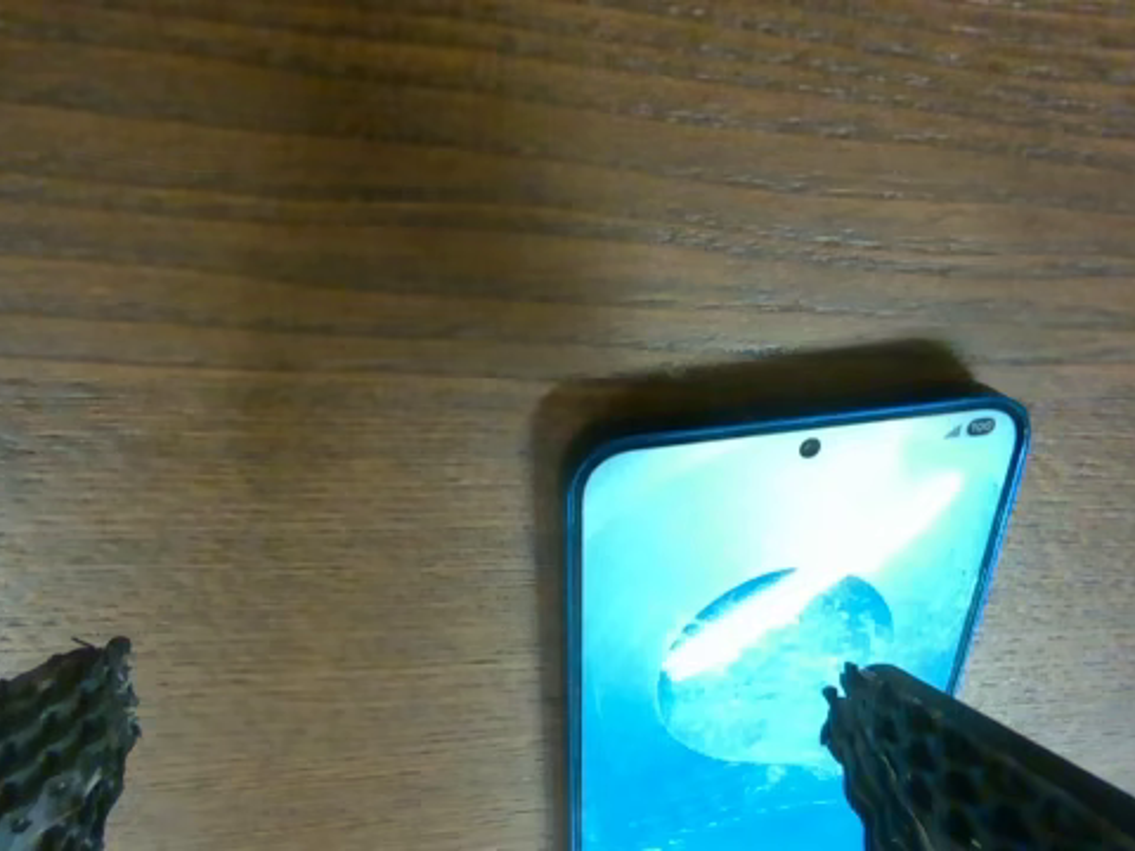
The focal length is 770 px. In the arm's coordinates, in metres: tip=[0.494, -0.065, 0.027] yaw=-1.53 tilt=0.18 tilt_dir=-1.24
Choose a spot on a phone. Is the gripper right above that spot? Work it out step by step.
Phone: pixel (783, 547)
Where the gripper would land: (458, 553)
Error right in the picture ≈ 0.052 m
Error up in the picture ≈ 0.002 m
Picture right, in the arm's axes = (cos(yaw), sin(yaw)) = (cos(-1.53), sin(-1.53)) = (0.041, -0.999)
Picture up, in the arm's axes = (-sin(yaw), cos(yaw)) = (0.999, 0.041)
Move = error right × picture right + error up × picture up = 0.052 × (0.041, -0.999) + 0.002 × (0.999, 0.041) = (0.004, -0.052) m
New position = tip + move = (0.494, -0.065) + (0.004, -0.052) = (0.498, -0.117) m
Length of the move = √(0.004² + (-0.052)²) = 0.052 m
Lined up (within 0.02 m)? 0.052 ≥ 0.02, so no
